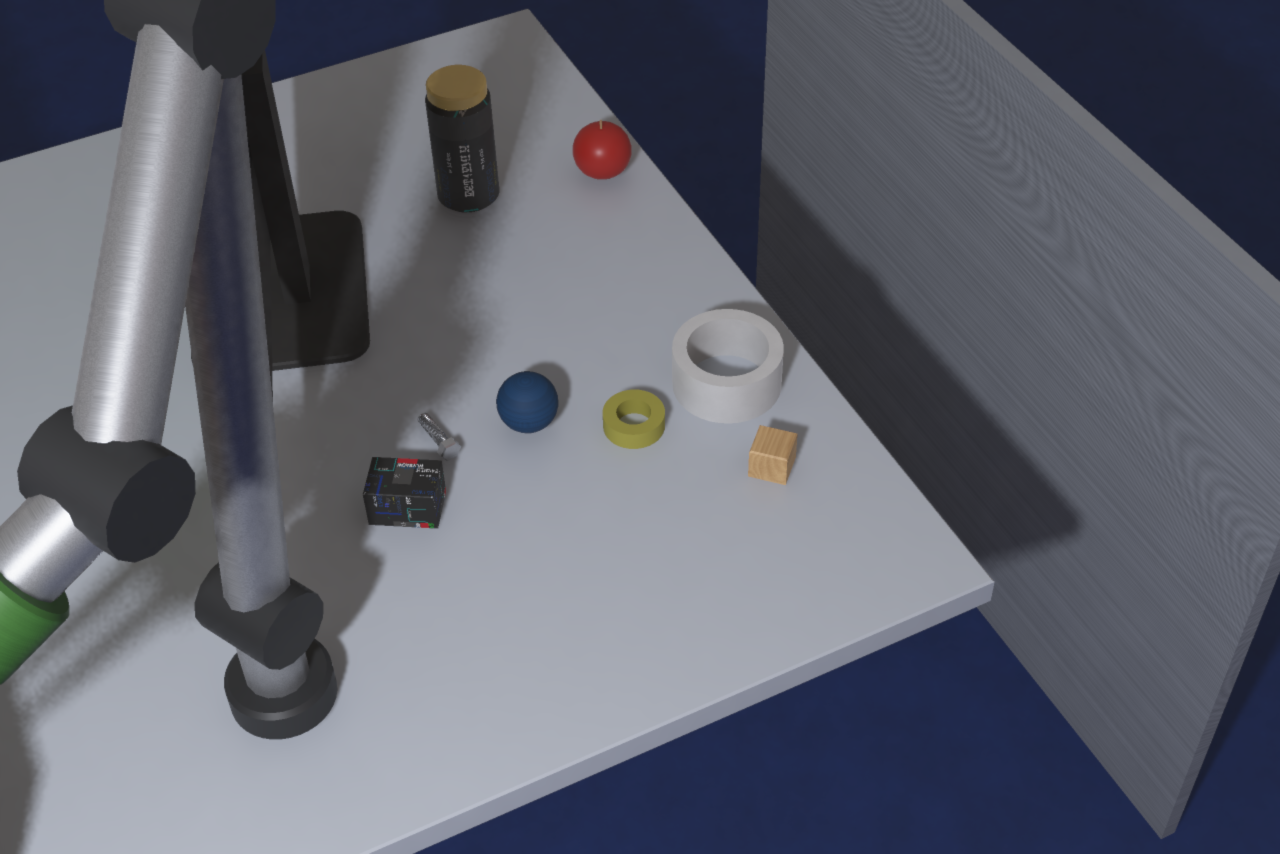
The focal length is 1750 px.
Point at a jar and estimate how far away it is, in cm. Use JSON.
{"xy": [462, 138], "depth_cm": 174.1}
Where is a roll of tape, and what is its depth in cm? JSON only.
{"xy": [727, 390], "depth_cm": 157.5}
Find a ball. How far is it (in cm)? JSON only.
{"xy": [527, 402], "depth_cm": 156.1}
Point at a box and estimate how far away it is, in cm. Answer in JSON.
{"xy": [404, 492], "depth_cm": 149.9}
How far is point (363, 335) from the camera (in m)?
1.680
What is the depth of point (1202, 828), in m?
2.075
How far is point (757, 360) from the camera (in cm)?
165.2
